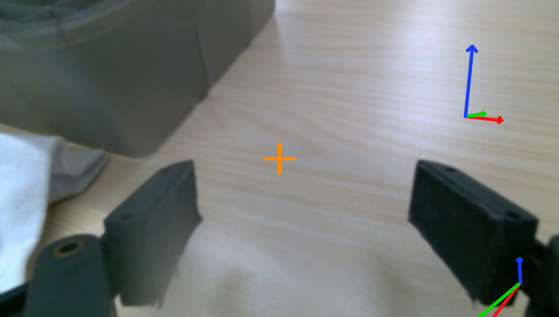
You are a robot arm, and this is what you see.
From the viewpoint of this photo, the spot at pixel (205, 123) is 17.9 cm away.
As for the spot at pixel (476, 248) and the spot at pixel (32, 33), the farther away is the spot at pixel (32, 33).
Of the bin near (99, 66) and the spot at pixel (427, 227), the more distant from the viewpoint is the bin near (99, 66).
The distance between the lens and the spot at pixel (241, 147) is 16.3 cm.
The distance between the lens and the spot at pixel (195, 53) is 17.2 cm.
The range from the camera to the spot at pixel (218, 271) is 11.7 cm.
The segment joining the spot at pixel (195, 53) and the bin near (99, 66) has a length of 6.6 cm.
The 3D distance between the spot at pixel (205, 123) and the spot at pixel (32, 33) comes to 9.3 cm.
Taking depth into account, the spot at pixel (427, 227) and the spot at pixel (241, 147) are 10.5 cm apart.
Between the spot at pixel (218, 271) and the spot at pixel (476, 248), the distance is 9.1 cm.
